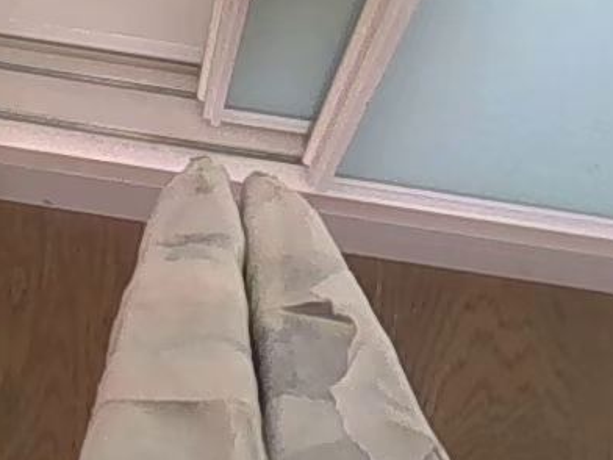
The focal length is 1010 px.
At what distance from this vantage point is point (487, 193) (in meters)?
0.719

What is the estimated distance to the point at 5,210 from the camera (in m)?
0.742

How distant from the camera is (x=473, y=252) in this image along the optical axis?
30.82 inches

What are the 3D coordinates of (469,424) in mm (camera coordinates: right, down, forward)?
(115, 143, 767)

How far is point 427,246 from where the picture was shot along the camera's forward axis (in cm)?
78.1

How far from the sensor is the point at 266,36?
2.053 ft

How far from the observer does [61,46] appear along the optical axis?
728 mm

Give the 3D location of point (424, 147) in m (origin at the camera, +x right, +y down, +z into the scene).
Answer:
(0.071, -0.052, 0.664)

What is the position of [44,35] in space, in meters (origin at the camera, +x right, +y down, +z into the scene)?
(-0.196, -0.145, 0.727)

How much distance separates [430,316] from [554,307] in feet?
0.330

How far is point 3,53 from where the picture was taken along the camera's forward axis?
714mm

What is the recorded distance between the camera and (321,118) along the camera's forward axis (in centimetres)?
65.5

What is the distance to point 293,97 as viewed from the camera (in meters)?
0.689
